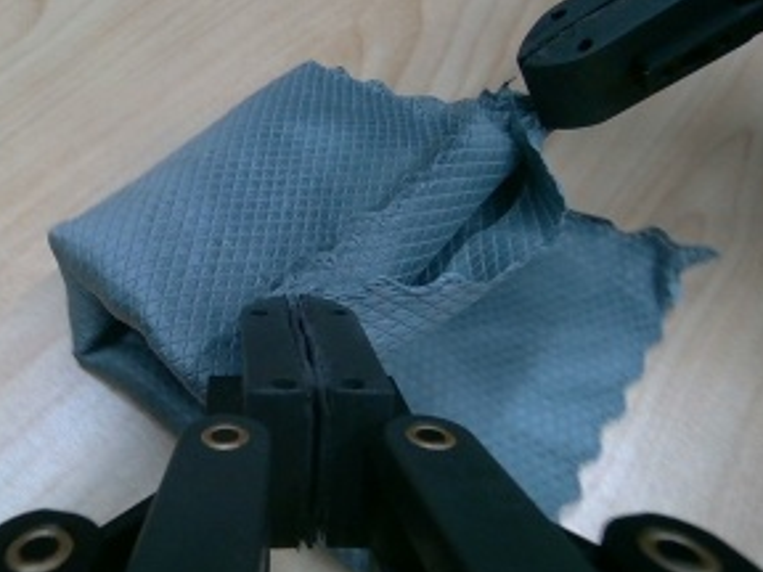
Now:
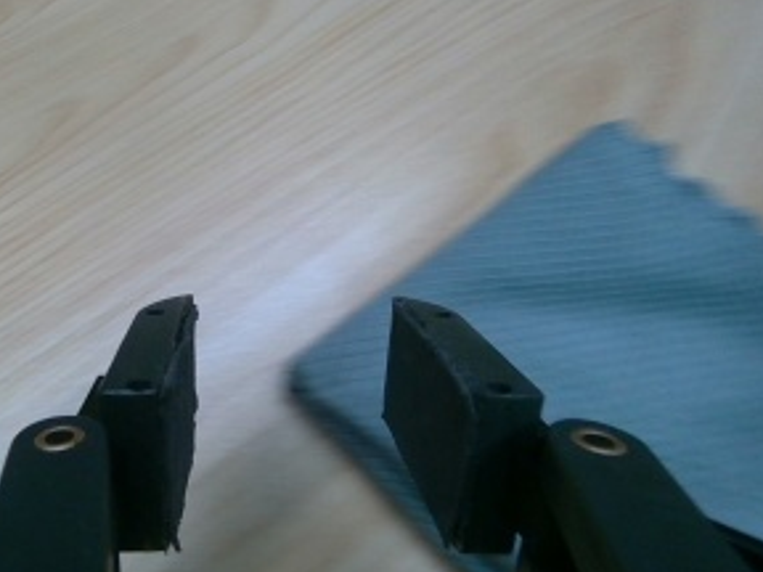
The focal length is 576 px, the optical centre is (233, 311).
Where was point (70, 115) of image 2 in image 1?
out of view
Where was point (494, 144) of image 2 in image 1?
hidden
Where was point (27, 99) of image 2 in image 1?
out of view
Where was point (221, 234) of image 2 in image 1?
[4, 224]
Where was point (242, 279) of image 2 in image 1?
[27, 263]
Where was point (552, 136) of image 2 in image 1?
hidden
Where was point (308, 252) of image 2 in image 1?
hidden
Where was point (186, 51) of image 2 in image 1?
out of view
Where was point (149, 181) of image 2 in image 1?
out of view
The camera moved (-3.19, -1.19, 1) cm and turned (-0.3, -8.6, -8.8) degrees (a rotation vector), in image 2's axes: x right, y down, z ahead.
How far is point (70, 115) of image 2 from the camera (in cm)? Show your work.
Match in image 1: out of view, so can't triangulate
Depth by eye ≈ 18.2 cm
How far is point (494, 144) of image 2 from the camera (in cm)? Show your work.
Match in image 1: hidden, so can't triangulate
Depth by eye ≈ 17.1 cm
